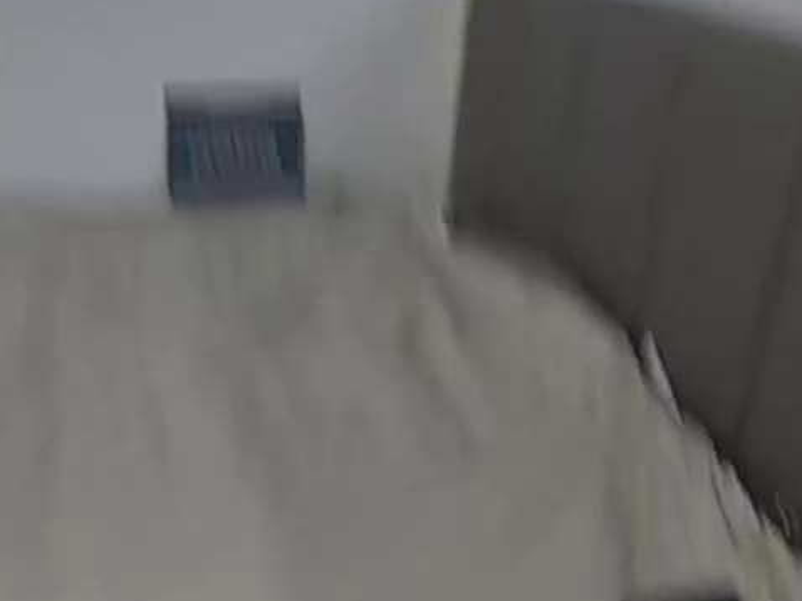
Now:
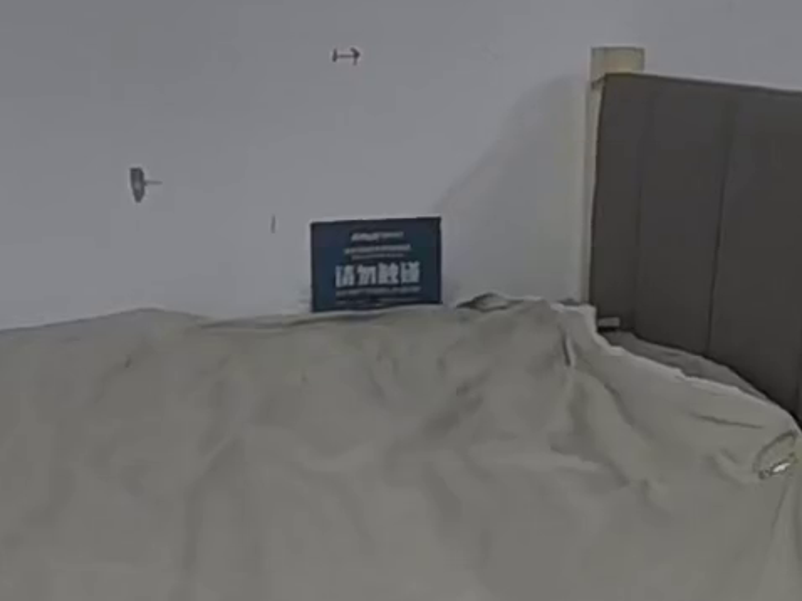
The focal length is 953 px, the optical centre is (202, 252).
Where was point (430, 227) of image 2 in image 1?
[289, 94]
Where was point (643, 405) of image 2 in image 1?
[477, 322]
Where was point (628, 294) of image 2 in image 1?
[487, 181]
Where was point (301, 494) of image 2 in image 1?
[104, 397]
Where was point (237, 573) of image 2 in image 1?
[23, 483]
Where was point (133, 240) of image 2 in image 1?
out of view
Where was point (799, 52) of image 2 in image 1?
out of view
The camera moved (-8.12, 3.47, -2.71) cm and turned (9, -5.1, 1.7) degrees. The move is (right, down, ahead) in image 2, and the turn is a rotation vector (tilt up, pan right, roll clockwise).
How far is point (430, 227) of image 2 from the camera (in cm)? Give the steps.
In image 1: (289, 94)
Lens distortion: small
Without the rotation = (289, 94) rotated by (-9, 5.1, -1.7) degrees = (371, 240)
Disparity in x = 371 - 430 = -59 px
Pixels from centre = 371 - 202 = 169 px
Depth = (focal length * move right - pixels from centre * move ahead) / disparity = (953 * (-8.12) - 169 * (-2.71)) / (-59) = (-7738.36 - (-457.99)) / (-59) = -7280.37 / (-59) = 123.4 cm
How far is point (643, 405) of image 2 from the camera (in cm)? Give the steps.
In image 1: (477, 322)
Lens distortion: too large to triangulate
Depth by eye ~ 79.0 cm
